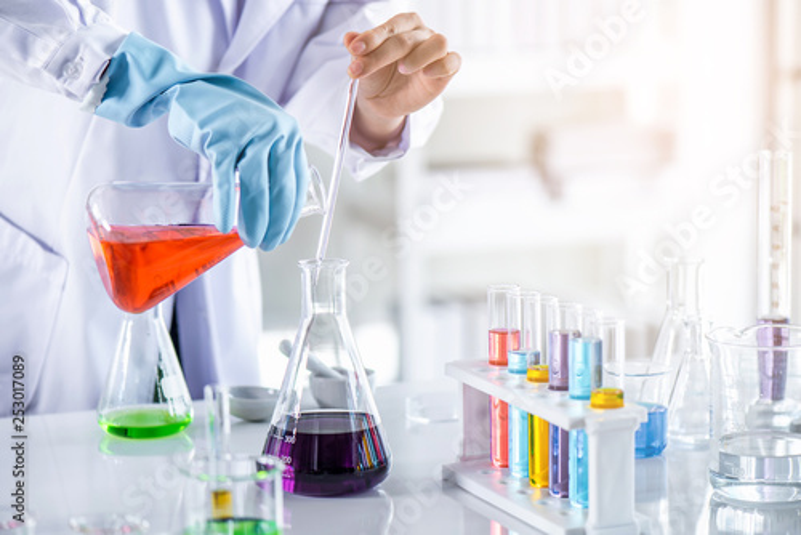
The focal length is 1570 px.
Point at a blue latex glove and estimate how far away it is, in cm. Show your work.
Pixel: (217, 135)
Endpoints: (119, 48), (300, 210)
Apparent span = √((300 - 119)² + (210 - 48)²) = 243 px
Real span ≈ 19.9 cm
Depth = focal length · real span / apparent span = 1570 · 19.9 / 243 = 128.6 cm
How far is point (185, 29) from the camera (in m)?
1.683
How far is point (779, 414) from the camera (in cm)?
121.5
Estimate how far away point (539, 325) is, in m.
1.219
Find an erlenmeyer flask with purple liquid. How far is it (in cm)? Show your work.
Pixel: (343, 407)
Endpoints: (321, 260), (332, 495)
Apparent span = √((332 - 321)² + (495 - 260)²) = 235 px
Real span ≈ 18.0 cm
Depth = focal length · real span / apparent span = 1570 · 18.0 / 235 = 120.3 cm
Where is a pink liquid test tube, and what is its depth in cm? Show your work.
Pixel: (500, 359)
Endpoints: (499, 466), (503, 285)
Apparent span = √((503 - 499)² + (466 - 285)²) = 181 px
Real span ≈ 14.3 cm
Depth = focal length · real span / apparent span = 1570 · 14.3 / 181 = 124.0 cm
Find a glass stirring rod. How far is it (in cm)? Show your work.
Pixel: (337, 172)
Endpoints: (319, 260), (354, 80)
Apparent span = √((354 - 319)² + (260 - 80)²) = 183 px
Real span ≈ 14.6 cm
Depth = focal length · real span / apparent span = 1570 · 14.6 / 183 = 125.3 cm
